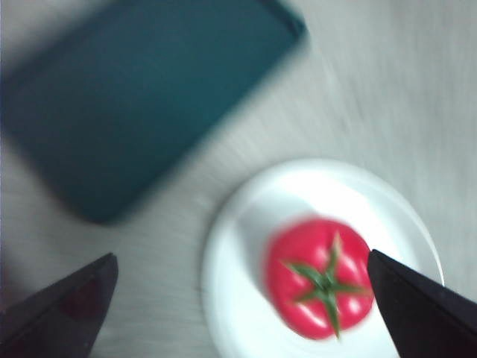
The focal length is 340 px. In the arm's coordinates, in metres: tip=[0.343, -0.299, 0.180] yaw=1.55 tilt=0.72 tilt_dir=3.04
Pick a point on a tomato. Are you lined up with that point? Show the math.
Tomato: pixel (317, 279)
Going straight down, the gripper lands at: (233, 285)
Gap right in the image ≈ 0.048 m
Gap up in the image ≈ 0.000 m
Image right, in the arm's axes = (cos(yaw), sin(yaw)) = (cos(1.55), sin(1.55)) = (0.021, 1.000)
Image up, in the arm's axes = (-sin(yaw), cos(yaw)) = (-1.000, 0.021)
Move = gap right × image right + gap up × image up = 0.048 × (0.021, 1.000) + 0.000 × (-1.000, 0.021) = (0.001, 0.048) m
New position = tip + move = (0.343, -0.299) + (0.001, 0.048) = (0.344, -0.251) m
Distance to move = √(0.001² + 0.048²) = 0.048 m
Lined up (within 0.02 m)? 0.048 ≥ 0.02, so no
